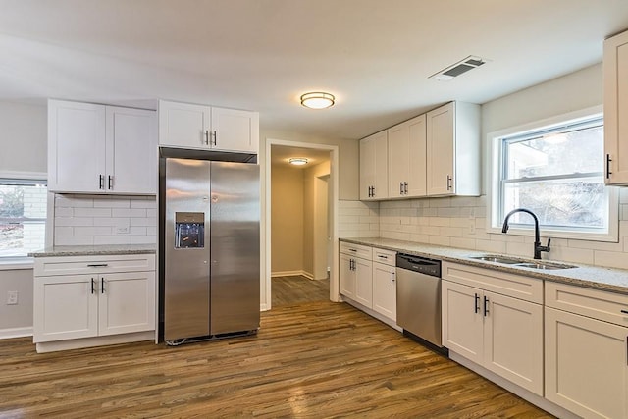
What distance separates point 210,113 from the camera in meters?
3.47

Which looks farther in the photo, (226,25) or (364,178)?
(364,178)

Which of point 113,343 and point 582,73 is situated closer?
point 582,73

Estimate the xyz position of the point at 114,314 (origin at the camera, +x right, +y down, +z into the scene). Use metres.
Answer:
(-1.90, 1.00, 3.20)

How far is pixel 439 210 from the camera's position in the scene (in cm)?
384

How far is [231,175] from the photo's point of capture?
339 centimetres

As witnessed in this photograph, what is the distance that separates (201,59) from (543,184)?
295 cm

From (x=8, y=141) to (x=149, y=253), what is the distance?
1.87 m

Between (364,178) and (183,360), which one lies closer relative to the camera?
(183,360)

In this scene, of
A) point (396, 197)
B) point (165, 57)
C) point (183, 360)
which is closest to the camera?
point (165, 57)

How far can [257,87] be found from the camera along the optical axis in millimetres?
2949

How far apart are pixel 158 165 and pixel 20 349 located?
2090 mm

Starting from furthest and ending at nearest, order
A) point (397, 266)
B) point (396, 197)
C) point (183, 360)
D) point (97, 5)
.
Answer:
1. point (396, 197)
2. point (397, 266)
3. point (183, 360)
4. point (97, 5)

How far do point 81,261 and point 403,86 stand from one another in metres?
3.32

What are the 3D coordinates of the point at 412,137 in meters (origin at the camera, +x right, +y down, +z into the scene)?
(1.12, -0.81, 3.83)

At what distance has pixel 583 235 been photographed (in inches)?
97.2

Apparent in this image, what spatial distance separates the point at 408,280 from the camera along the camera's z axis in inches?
130

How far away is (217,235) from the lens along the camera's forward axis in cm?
333

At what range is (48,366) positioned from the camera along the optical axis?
2771mm

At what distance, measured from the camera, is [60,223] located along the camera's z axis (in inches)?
140

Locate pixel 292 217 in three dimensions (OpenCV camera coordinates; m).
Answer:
(-0.44, 0.16, 6.96)

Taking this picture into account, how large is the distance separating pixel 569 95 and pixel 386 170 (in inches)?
79.9

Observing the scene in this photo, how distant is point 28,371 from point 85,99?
244 centimetres
